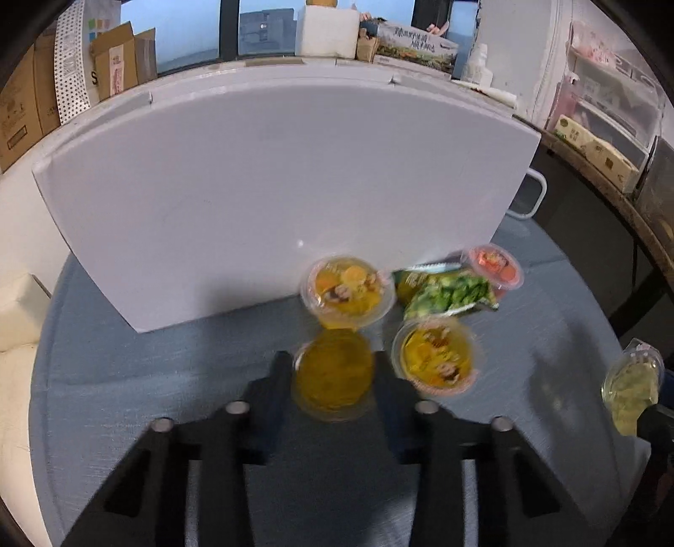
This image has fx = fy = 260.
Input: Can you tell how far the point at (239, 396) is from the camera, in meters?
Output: 0.117 meters, roughly.
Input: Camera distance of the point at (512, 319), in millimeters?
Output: 161 millimeters or so.
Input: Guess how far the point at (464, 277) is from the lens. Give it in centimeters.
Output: Its depth is about 13.2 centimeters.
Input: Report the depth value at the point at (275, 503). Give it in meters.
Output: That's 0.086 meters.
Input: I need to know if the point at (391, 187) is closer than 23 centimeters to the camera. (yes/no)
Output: Yes.
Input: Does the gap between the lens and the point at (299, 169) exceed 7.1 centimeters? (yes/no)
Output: Yes.
